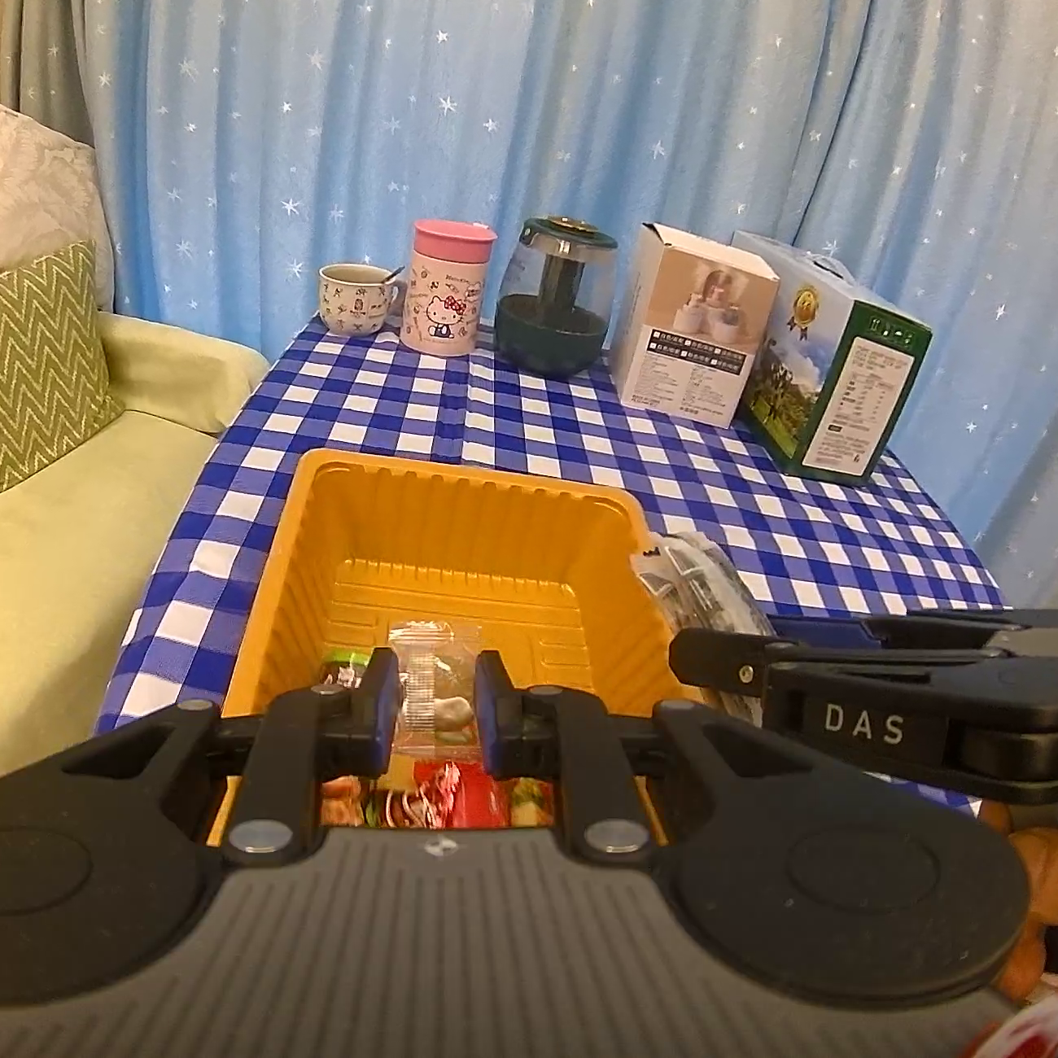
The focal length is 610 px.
(1) If we cropped this photo down to only its right half, would the green box at (837, 365) still be in it?
Solution: Yes.
(2) If an object at the centre and the white box at (697, 303) were listed from right to left, would the white box at (697, 303) be listed before or after the centre object?
Solution: Before.
